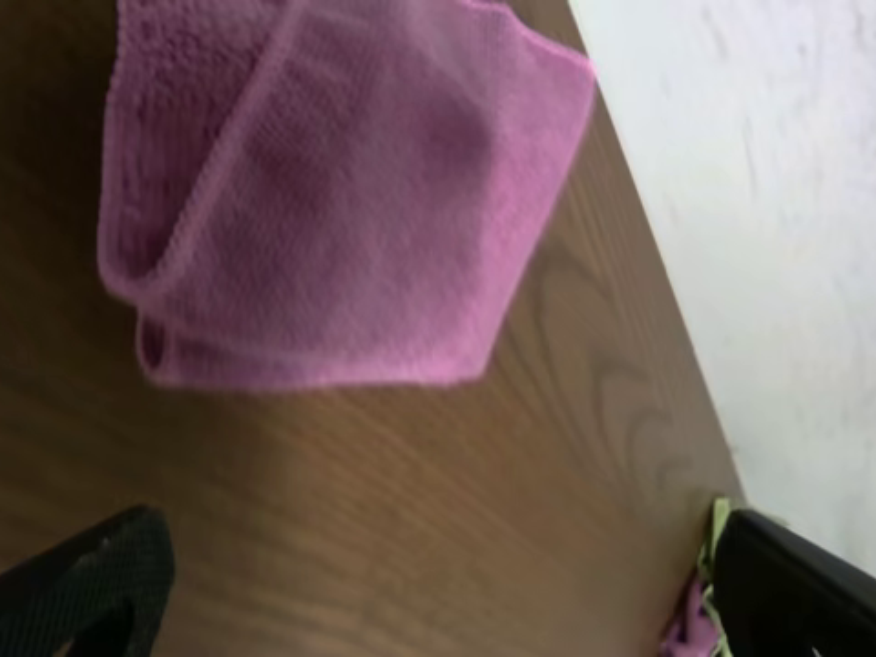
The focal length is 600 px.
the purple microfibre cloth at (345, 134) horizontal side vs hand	left
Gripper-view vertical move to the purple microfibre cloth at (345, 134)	up
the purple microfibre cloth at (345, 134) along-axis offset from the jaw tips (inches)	3
